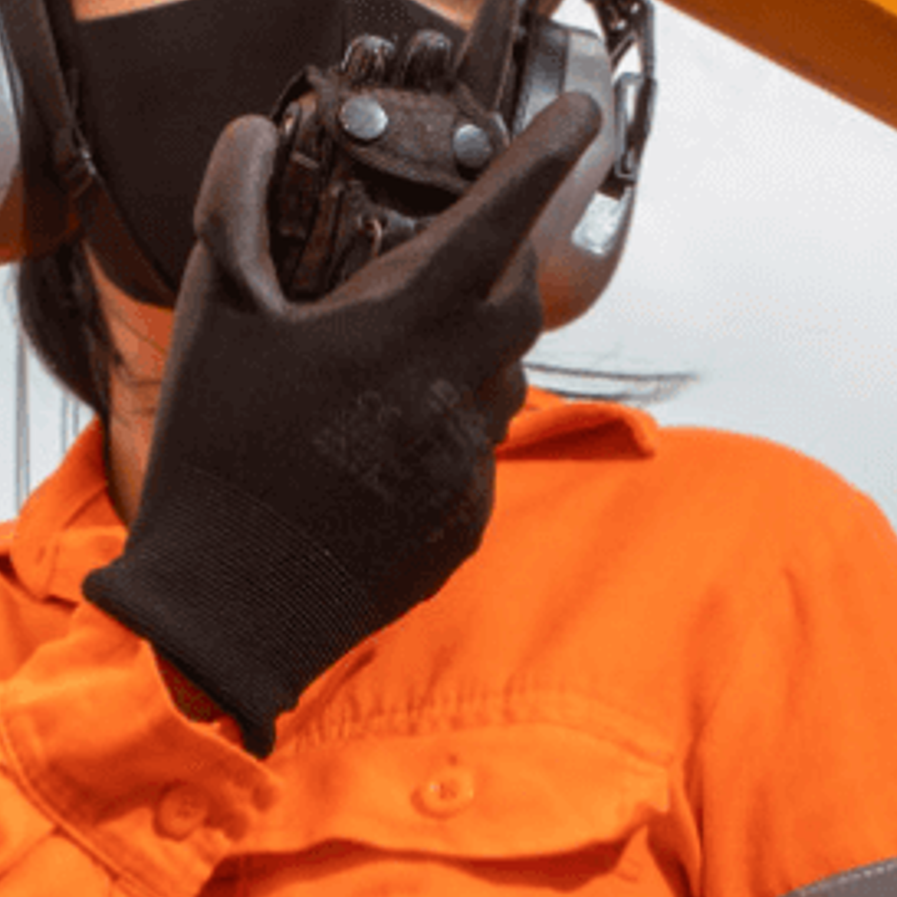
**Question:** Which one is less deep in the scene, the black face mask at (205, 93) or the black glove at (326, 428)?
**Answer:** the black glove

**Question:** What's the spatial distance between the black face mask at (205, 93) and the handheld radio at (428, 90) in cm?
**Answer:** approx. 21.0 cm

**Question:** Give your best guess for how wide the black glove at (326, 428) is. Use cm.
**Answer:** approx. 10.6 cm

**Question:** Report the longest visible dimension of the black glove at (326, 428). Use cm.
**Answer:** approx. 20.5 cm

